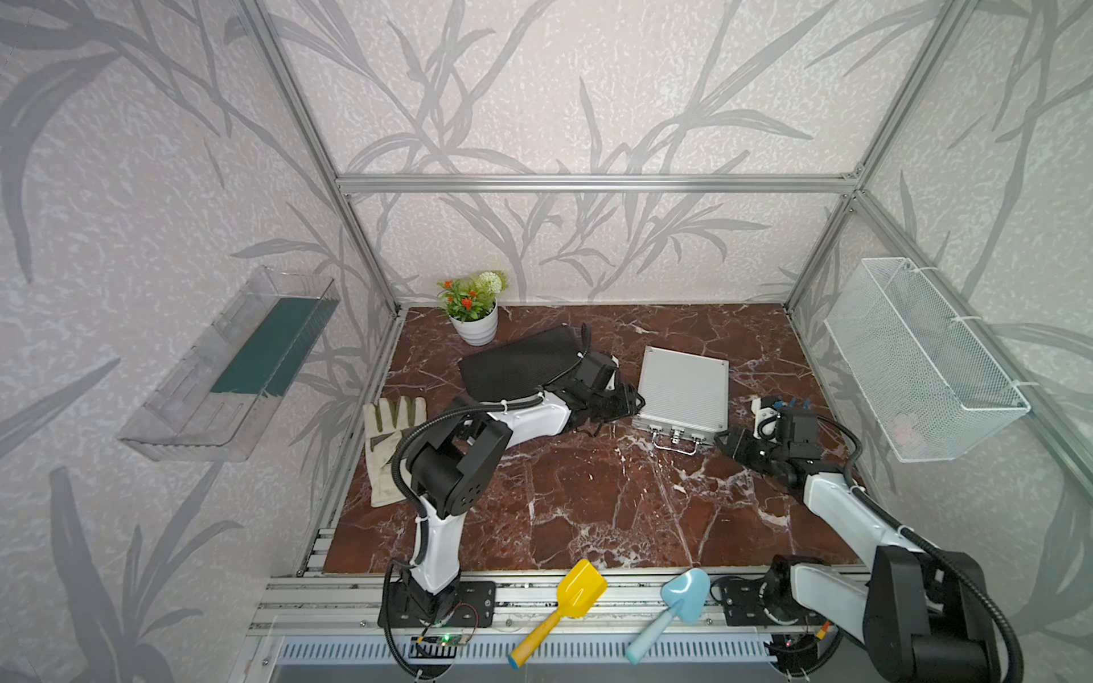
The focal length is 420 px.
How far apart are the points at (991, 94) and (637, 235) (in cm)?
67.4
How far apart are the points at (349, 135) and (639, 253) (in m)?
0.730
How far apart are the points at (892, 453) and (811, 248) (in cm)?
60.0
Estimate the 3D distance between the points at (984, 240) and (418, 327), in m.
1.230
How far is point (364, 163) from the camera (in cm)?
94.0
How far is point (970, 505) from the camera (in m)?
0.720
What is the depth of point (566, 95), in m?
0.839
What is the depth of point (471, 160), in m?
0.939
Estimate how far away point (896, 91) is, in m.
0.830
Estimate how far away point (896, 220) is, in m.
0.881
